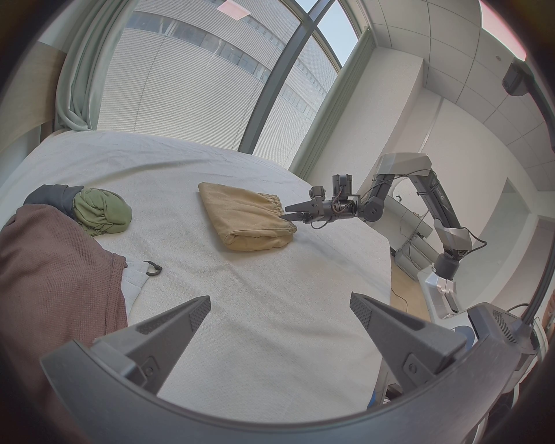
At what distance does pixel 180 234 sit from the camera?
0.850 feet

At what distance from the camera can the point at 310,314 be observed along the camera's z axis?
0.793ft

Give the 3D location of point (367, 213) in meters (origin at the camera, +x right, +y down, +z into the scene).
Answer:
(0.236, -0.022, 0.355)

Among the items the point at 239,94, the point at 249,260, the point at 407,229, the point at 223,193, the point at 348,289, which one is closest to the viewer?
the point at 249,260

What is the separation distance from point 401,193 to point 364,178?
0.91 metres

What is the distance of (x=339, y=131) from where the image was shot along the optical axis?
1850 millimetres

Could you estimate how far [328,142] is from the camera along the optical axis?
1.97m

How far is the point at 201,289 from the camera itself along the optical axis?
198 mm

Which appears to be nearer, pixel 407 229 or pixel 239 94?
pixel 239 94

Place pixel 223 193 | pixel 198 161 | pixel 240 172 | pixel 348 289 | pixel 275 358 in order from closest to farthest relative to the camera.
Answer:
pixel 275 358 → pixel 348 289 → pixel 223 193 → pixel 198 161 → pixel 240 172

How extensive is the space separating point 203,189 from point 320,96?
206.8 cm

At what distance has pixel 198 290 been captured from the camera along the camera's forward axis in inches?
7.64

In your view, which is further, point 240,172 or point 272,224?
point 240,172

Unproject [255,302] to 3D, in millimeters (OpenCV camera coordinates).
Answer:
(-35, 129, 221)

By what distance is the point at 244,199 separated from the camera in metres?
0.44

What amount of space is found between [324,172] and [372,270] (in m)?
1.87

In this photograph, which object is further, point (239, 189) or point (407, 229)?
point (407, 229)

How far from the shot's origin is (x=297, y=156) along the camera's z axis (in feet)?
6.04

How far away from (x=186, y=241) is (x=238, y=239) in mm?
100

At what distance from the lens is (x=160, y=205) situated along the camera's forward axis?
0.948 ft

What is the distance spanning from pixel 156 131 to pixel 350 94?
2.38m

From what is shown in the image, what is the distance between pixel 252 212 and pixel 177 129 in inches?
45.46

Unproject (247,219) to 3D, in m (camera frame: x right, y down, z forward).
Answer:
(-0.065, -0.006, 0.333)
